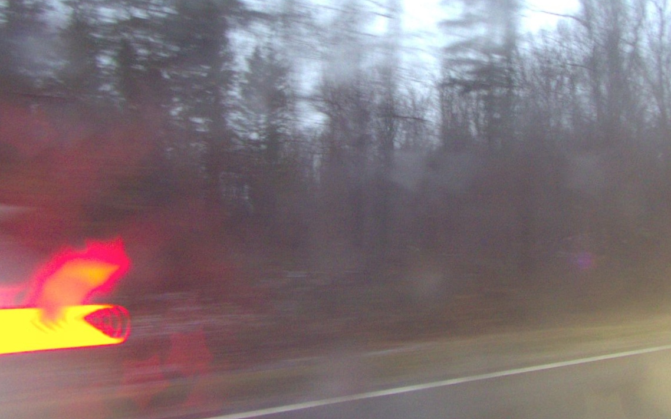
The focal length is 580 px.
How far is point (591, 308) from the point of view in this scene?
14.7 metres

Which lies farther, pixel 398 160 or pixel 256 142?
pixel 256 142

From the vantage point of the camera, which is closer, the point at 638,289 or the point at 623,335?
the point at 623,335

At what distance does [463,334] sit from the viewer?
12131 millimetres

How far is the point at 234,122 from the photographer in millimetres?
21282

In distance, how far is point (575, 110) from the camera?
20878mm

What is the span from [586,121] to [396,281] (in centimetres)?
949

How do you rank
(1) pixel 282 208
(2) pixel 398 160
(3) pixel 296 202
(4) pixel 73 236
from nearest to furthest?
(4) pixel 73 236, (2) pixel 398 160, (1) pixel 282 208, (3) pixel 296 202

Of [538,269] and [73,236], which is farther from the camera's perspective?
[538,269]

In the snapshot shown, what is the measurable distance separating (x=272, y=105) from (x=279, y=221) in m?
5.30

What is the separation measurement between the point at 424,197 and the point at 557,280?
8768mm

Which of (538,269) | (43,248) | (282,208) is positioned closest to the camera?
(43,248)

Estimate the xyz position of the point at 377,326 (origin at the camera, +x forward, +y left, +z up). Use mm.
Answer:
(11729, -852, -2282)

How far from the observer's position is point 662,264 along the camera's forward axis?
16693mm

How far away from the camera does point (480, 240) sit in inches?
549

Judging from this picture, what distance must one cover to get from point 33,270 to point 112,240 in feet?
1.12

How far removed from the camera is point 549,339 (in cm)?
803

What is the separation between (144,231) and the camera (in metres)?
2.70

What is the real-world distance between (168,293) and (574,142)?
2082 cm

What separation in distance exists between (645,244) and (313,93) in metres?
11.7

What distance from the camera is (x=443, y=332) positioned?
12110mm

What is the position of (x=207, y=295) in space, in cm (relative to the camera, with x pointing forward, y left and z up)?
(269, 58, -38)

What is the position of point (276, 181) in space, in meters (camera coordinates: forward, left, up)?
(19.26, 1.93, 0.90)
